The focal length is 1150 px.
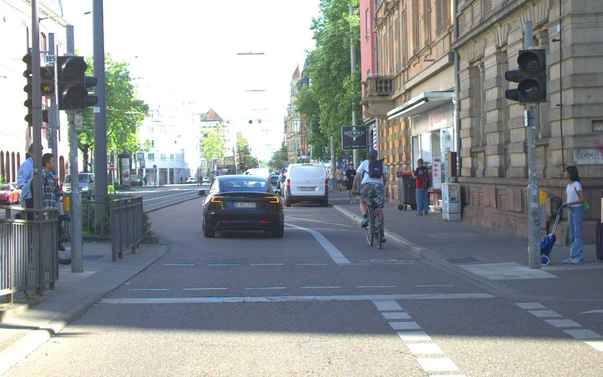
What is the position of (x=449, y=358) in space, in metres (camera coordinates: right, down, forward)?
(1.12, 1.28, 8.76)

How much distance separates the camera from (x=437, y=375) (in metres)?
8.15

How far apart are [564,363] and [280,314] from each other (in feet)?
12.1

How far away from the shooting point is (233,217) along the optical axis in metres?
25.4

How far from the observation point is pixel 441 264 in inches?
713

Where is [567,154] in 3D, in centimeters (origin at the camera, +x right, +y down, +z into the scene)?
(486, -62, 2107)

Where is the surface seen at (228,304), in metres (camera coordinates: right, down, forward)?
(-0.79, 1.24, 12.43)

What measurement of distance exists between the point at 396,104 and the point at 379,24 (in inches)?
372

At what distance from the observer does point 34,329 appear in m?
9.95

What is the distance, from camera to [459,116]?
1314 inches

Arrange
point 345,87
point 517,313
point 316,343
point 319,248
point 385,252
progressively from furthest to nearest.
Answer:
point 345,87 → point 319,248 → point 385,252 → point 517,313 → point 316,343

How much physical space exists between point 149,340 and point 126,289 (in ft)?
14.2

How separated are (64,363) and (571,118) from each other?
45.4 feet

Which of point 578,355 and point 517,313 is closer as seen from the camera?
point 578,355

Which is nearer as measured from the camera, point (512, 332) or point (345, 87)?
point (512, 332)

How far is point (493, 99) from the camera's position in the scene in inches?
1137

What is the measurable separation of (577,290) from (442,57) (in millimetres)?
23304

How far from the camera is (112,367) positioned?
8.65 metres

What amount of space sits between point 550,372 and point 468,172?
77.8ft

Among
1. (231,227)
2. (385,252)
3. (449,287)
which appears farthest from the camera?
(231,227)

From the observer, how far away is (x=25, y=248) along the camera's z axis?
1180 centimetres

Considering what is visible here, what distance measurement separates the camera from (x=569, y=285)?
46.4 feet

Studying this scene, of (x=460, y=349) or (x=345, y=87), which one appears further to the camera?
(x=345, y=87)
